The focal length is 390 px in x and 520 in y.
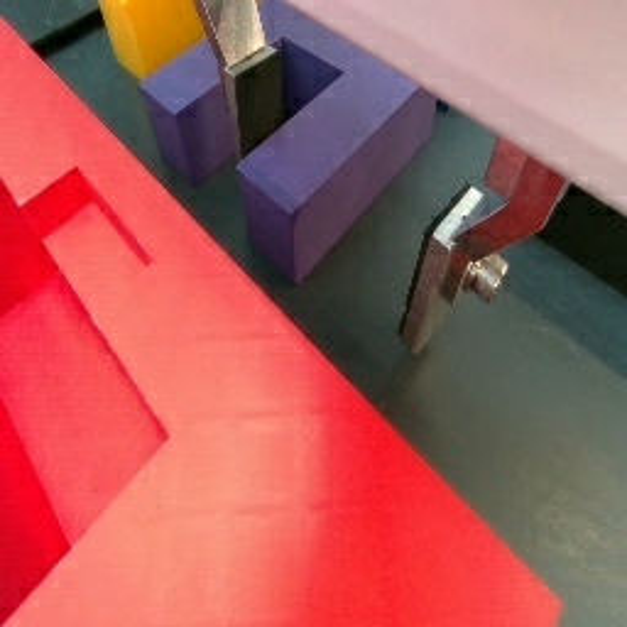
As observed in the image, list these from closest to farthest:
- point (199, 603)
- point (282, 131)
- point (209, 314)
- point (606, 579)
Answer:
point (199, 603) → point (209, 314) → point (606, 579) → point (282, 131)

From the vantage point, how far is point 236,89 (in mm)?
147

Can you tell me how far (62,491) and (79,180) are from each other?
70 millimetres

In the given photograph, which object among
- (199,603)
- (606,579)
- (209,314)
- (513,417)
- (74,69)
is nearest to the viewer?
(199,603)

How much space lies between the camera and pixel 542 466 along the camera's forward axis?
120 millimetres

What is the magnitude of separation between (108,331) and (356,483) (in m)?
0.06

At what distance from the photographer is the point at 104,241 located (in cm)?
10.9

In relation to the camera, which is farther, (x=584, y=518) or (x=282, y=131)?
(x=282, y=131)

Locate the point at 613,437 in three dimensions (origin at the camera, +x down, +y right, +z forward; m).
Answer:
(0.030, 0.100, 0.124)

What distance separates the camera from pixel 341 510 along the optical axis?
2.59 inches

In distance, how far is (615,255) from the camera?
14.3 centimetres

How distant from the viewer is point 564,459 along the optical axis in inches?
4.76

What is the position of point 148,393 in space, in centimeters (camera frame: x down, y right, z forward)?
(1.2, -3.2, 7.7)

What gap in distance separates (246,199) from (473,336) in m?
0.10

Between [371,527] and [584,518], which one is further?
[584,518]

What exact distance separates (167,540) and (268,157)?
110 millimetres

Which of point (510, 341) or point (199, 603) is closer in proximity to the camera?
point (199, 603)

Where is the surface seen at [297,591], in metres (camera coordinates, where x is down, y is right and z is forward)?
(0.033, -0.001, 0.061)

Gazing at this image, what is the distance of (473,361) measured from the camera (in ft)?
0.45

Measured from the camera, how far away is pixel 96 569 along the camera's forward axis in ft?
0.21

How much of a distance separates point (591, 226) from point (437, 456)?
92mm

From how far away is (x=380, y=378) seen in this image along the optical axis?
5.36 inches

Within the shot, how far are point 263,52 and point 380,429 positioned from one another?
0.410 ft
